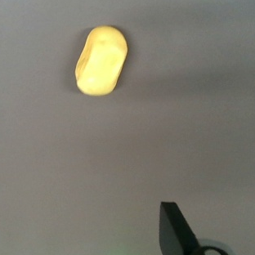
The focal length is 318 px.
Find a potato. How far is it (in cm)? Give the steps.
Position in the image: (100, 60)
Edges: (88, 94), (115, 27)
Size in the image = sqrt((115 - 88)**2 + (94 - 27)**2) = 72 px
Real size ~ 9.6 cm
Distance from the camera = focal length * real size / size in the image = 318 * 9.6 / 72 = 42.4 cm
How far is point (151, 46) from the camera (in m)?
0.444
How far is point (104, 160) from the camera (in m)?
0.511
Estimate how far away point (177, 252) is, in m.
0.120
